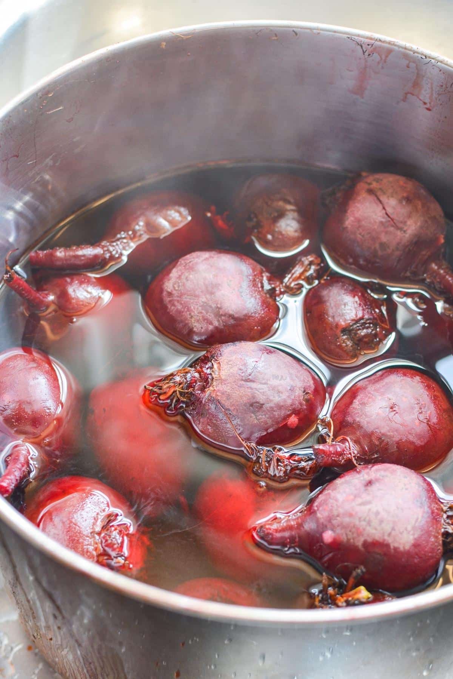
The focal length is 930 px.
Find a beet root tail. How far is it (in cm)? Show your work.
Position in the image: (91, 253)
Opposite edges: (33, 265), (159, 235)
Apparent span = √((159 - 33)² + (265 - 235)²) = 130 px
Physical span ≈ 8.4 cm
Depth = focal length · physical span / apparent span = 930 · 8.4 / 130 = 60.1 cm
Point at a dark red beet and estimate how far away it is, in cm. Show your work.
Position in the image: (366, 528)
Opposite edges: (253, 529), (442, 526)
Apparent span = √((442 - 253)² + (529 - 526)²) = 189 px
Physical span ≈ 9.5 cm
Depth = focal length · physical span / apparent span = 930 · 9.5 / 189 = 46.7 cm
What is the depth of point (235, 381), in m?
0.52
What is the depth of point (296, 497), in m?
0.52
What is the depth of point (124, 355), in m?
0.58
